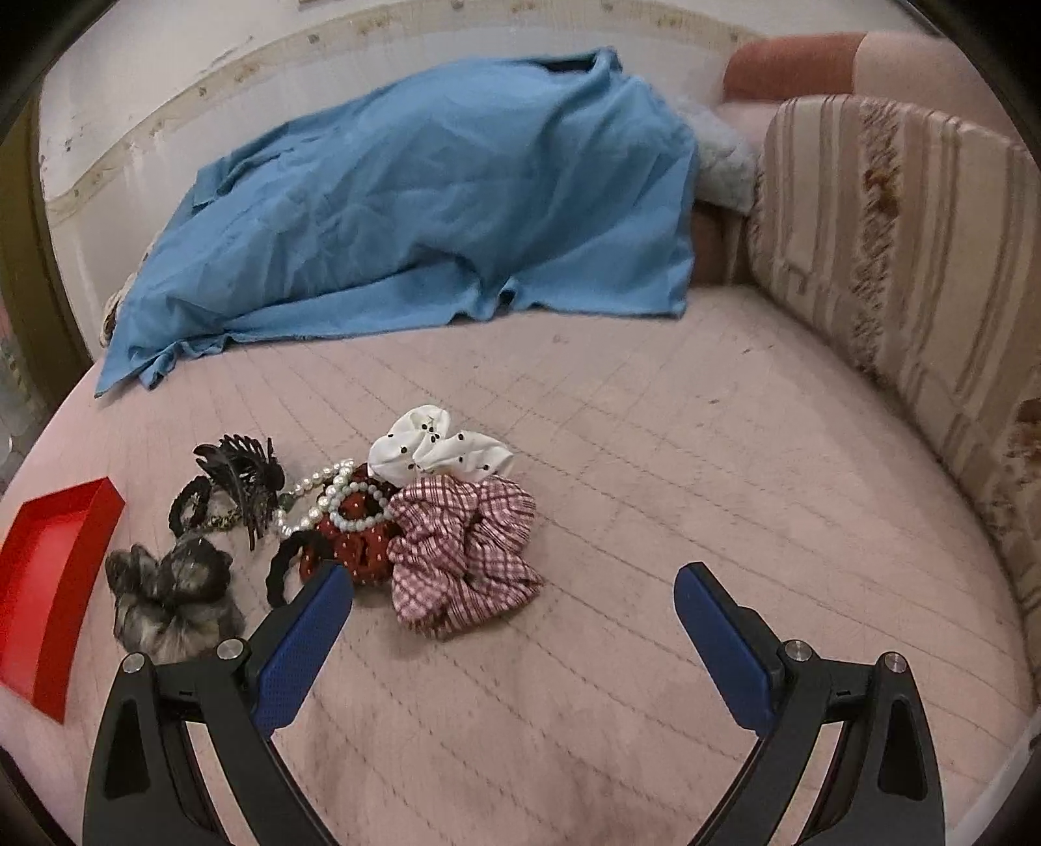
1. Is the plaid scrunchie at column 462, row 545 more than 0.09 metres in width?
No
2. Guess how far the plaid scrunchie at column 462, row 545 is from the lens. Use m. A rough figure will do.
0.19 metres from the camera.
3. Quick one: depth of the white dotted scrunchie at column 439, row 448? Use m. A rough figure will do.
0.20 metres, roughly.
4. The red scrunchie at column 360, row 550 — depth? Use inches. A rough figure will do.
Around 7 inches.
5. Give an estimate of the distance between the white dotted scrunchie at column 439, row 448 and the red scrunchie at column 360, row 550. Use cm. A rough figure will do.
About 7 centimetres.
